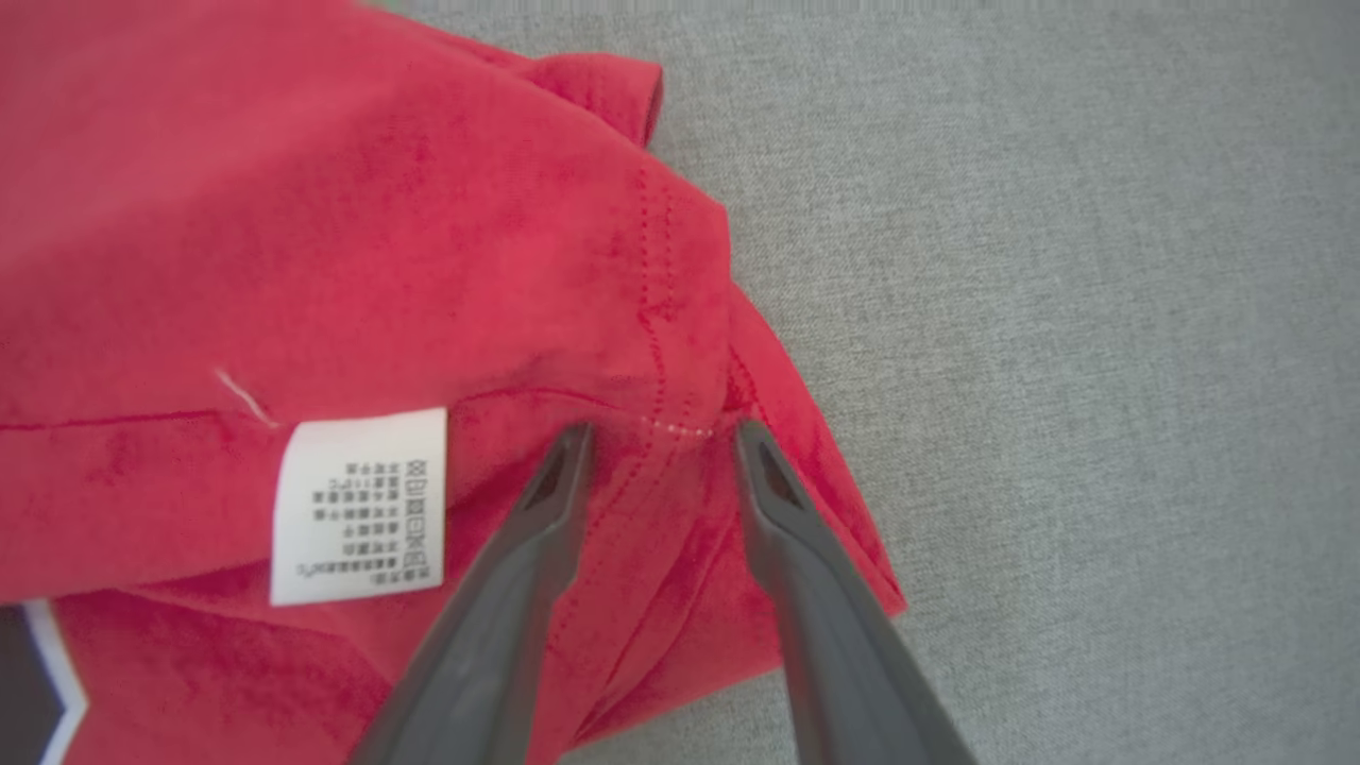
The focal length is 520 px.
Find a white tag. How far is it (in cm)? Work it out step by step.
Location: (357, 506)
Endpoints: (356, 599), (359, 420)
Span in the image = √((359 − 356)² + (599 − 420)²) = 179 px
Real span ≈ 3.3 cm
Depth = focal length × real span ÷ span in the image = 520 × 3.3 ÷ 179 = 9.6 cm
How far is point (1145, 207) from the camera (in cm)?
13.6
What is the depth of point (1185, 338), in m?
0.133
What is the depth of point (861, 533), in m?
0.119
